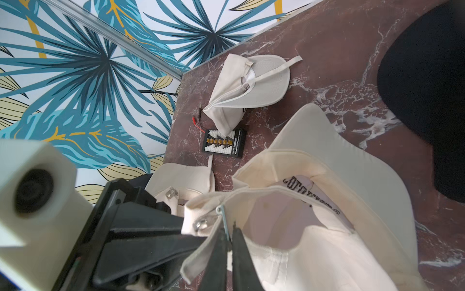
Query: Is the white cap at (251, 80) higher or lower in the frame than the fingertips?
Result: Higher
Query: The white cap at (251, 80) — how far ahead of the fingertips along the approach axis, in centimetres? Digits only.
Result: 34.2
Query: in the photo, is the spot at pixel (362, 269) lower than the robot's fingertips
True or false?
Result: True
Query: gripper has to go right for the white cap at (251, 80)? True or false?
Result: True
